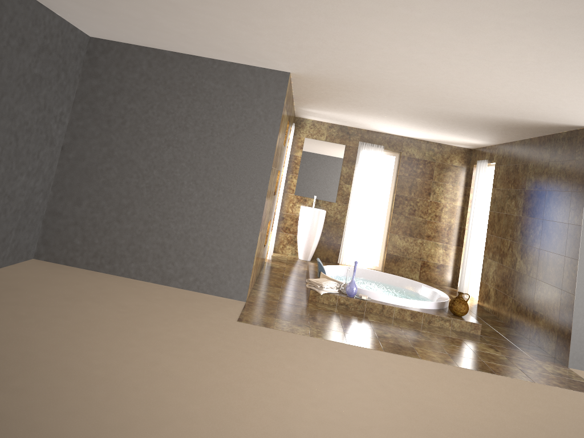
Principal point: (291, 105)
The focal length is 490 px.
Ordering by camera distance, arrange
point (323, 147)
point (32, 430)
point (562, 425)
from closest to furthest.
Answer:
point (32, 430), point (562, 425), point (323, 147)

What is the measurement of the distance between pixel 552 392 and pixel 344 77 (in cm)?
336

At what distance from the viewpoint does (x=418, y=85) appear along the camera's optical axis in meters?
4.98

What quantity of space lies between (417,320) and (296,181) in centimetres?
386

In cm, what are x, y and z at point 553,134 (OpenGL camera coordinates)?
(328, -37, -618)

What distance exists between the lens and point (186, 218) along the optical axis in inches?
209

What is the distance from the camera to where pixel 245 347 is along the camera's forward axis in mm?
3852

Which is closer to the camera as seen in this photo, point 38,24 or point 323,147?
point 38,24

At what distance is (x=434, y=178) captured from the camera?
29.8 ft

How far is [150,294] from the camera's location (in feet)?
15.7

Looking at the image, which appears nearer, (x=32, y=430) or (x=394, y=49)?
(x=32, y=430)

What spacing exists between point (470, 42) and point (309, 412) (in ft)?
8.53

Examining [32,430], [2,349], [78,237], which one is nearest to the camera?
[32,430]

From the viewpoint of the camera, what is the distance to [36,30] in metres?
4.59

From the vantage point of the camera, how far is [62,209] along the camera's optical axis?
17.6 feet

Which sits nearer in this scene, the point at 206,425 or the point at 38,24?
the point at 206,425

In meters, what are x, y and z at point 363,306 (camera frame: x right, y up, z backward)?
(0.82, -2.33, -5.72)

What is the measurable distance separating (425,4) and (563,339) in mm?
4306

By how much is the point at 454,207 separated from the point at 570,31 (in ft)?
21.7

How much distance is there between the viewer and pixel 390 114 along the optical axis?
7086 mm

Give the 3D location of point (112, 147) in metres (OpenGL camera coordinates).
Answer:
(-1.98, -0.46, -5.44)

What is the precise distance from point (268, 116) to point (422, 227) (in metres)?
4.84

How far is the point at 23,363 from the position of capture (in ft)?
9.51
